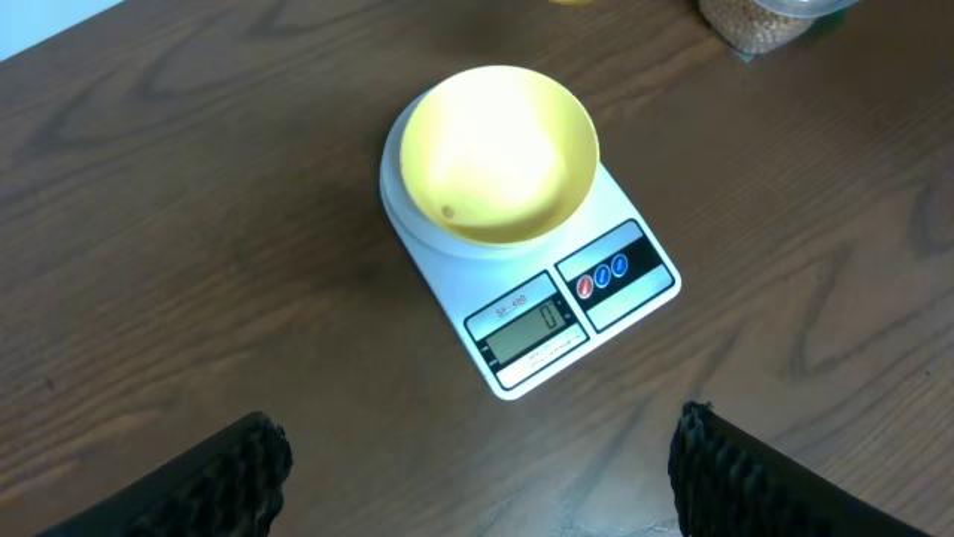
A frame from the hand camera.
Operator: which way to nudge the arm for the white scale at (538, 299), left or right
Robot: Going by the photo, right.
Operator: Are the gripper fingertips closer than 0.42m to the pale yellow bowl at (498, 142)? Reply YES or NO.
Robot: YES.
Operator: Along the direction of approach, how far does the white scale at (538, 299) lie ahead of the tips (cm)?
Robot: About 21.4cm.
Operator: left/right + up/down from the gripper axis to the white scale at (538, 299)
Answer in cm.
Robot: Go 4.0cm to the right and 8.9cm down.
